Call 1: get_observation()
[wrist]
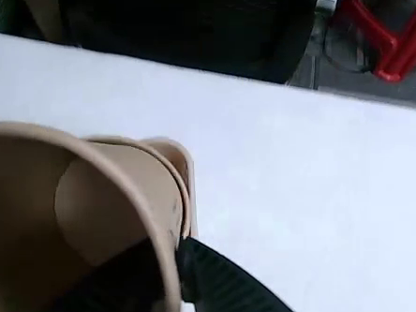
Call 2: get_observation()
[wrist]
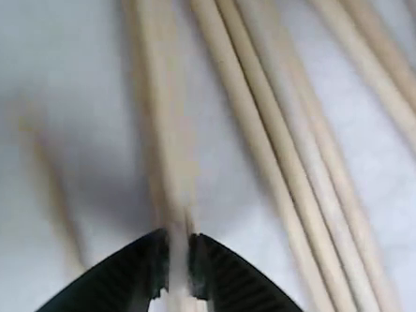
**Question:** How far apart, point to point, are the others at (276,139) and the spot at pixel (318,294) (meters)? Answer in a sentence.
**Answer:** distance from the others at (276,139) to the spot at pixel (318,294) is roughly 0.06 m

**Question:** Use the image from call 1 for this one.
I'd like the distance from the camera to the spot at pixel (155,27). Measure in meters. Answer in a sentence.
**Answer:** Measured from the camera, the spot at pixel (155,27) is 0.72 m away.

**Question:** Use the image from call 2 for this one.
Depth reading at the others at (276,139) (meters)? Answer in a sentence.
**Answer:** The depth at the others at (276,139) is 0.15 m.

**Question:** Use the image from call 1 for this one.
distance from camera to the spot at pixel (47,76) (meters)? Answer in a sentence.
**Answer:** Measured from the camera, the spot at pixel (47,76) is 0.40 m away.

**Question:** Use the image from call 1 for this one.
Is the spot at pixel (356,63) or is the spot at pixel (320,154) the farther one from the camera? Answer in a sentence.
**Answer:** Given the spot at pixel (356,63) and the spot at pixel (320,154), the farther one from the lens is the spot at pixel (356,63).

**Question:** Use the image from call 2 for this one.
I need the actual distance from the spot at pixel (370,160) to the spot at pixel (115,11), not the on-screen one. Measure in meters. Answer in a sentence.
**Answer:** The direct distance between the spot at pixel (370,160) and the spot at pixel (115,11) works out to 0.10 m.

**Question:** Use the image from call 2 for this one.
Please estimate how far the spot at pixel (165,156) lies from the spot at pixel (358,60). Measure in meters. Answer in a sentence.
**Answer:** The real-world distance between the spot at pixel (165,156) and the spot at pixel (358,60) is approximately 0.07 m.

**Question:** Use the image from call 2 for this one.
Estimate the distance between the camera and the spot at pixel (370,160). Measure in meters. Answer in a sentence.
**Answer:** The picture puts the spot at pixel (370,160) at a depth of 0.15 m.

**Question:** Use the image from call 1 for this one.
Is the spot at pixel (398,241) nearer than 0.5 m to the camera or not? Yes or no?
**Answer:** Yes.

